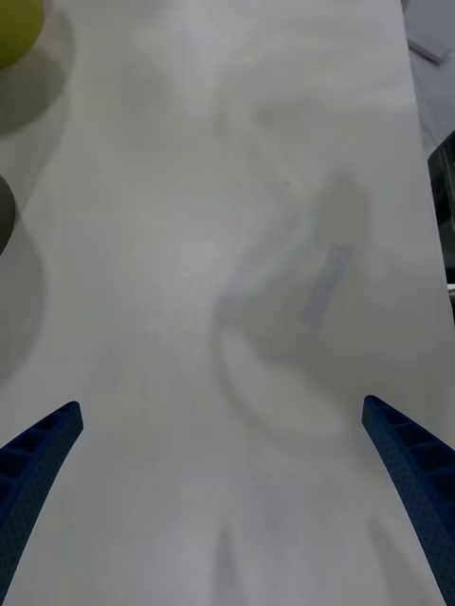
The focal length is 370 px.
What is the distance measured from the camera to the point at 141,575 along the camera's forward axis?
302 millimetres

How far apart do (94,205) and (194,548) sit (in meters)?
0.336

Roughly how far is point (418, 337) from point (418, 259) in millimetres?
73

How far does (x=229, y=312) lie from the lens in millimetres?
348

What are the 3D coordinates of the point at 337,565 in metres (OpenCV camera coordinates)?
(0.088, 0.206, 0.291)

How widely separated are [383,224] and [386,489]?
0.769 ft

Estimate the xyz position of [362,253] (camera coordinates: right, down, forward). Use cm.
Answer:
(12.9, -4.9, 35.1)

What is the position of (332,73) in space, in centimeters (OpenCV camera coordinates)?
(11.6, -25.4, 40.4)

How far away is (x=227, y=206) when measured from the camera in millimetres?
375

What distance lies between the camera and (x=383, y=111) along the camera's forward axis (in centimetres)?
38.7

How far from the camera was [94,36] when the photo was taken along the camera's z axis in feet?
1.469

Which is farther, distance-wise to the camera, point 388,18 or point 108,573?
point 388,18

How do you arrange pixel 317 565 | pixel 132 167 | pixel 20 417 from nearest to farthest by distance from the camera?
pixel 317 565
pixel 20 417
pixel 132 167

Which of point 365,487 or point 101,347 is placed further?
point 101,347

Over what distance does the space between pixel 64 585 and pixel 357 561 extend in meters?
0.239

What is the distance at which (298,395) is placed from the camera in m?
0.324

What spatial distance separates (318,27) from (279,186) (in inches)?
8.19

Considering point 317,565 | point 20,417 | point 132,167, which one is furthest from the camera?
point 132,167

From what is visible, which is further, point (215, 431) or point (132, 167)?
point (132, 167)

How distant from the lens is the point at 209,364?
1.110 feet

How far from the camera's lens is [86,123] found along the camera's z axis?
41.7 cm

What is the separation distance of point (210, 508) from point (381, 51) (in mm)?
496

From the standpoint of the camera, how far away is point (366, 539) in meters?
0.293
